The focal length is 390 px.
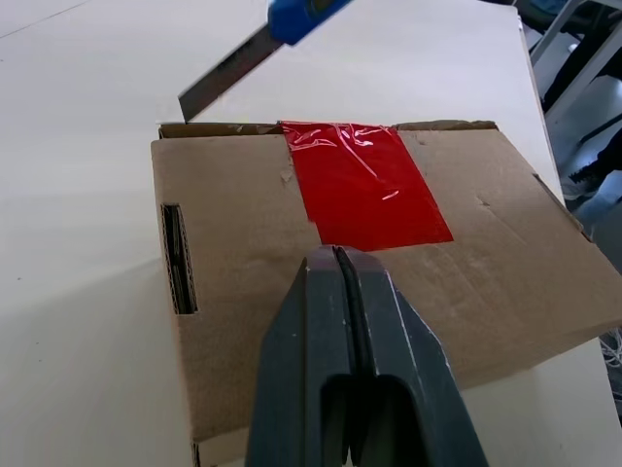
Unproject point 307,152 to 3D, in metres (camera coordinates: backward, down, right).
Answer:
(-0.136, -0.029, -0.001)

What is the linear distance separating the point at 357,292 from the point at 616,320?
0.10 metres

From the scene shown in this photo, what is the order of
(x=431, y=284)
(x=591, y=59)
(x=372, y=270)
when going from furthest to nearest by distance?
(x=591, y=59) > (x=431, y=284) > (x=372, y=270)

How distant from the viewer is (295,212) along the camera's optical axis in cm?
11.8

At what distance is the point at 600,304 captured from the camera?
0.12m

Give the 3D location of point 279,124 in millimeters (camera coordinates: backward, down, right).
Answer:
(-141, -41, -11)

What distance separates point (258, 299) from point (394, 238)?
0.05 m

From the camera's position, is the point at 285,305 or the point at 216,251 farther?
the point at 216,251

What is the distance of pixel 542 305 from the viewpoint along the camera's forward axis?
0.380 feet

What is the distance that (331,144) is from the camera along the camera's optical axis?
0.14m

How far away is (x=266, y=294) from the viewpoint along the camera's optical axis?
0.323 feet

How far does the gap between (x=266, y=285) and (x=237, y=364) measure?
22 mm

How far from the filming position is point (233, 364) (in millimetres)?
85

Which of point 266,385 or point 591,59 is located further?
point 591,59

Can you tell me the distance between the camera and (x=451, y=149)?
155 millimetres

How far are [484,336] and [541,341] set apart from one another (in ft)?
0.06

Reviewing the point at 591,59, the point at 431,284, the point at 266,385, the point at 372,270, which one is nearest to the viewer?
the point at 266,385

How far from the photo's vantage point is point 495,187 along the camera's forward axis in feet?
0.48

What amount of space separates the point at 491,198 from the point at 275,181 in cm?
8.0

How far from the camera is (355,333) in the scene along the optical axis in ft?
0.21

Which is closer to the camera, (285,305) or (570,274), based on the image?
(285,305)

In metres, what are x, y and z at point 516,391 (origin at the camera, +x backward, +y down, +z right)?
(-0.146, 0.061, 0.079)

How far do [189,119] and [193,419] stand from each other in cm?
10.7
